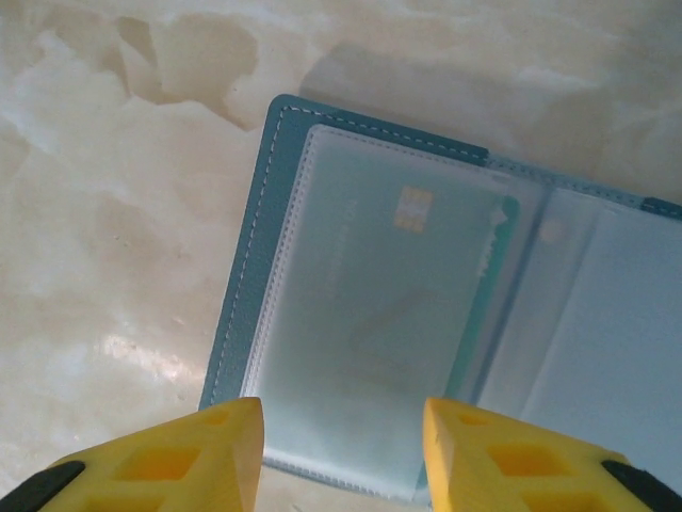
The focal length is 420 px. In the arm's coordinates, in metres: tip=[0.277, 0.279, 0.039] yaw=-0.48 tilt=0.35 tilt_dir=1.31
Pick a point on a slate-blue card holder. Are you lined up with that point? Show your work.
Slate-blue card holder: at (247, 277)
Where the gripper would land: (349, 380)
Offset right in the image ≈ -0.028 m
Offset up in the image ≈ 0.028 m
Image right, in the arm's axes = (cos(yaw), sin(yaw)) = (cos(-0.48), sin(-0.48)) = (0.887, -0.462)
Image up, in the arm's axes = (-sin(yaw), cos(yaw)) = (0.462, 0.887)
Move = offset right × image right + offset up × image up = -0.028 × (0.887, -0.462) + 0.028 × (0.462, 0.887) = (-0.012, 0.038) m
Goal = tip + move = (0.277, 0.279) + (-0.012, 0.038) = (0.265, 0.317) m
Distance to move = √((-0.012)² + 0.038²) = 0.040 m
Lined up (within 0.02 m)? 0.040 ≥ 0.02, so no
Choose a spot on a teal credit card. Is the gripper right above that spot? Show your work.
Teal credit card: at (396, 309)
Where the gripper would land: (349, 380)
Offset right in the image ≈ 0.013 m
Offset up in the image ≈ 0.020 m
Image right, in the arm's axes = (cos(yaw), sin(yaw)) = (cos(-0.48), sin(-0.48)) = (0.887, -0.462)
Image up, in the arm's axes = (-sin(yaw), cos(yaw)) = (0.462, 0.887)
Move = offset right × image right + offset up × image up = 0.013 × (0.887, -0.462) + 0.020 × (0.462, 0.887) = (0.021, 0.012) m
Goal = tip + move = (0.277, 0.279) + (0.021, 0.012) = (0.298, 0.291) m
Distance to move = √(0.021² + 0.012²) = 0.024 m
Lined up (within 0.02 m)? 0.024 ≥ 0.02, so no
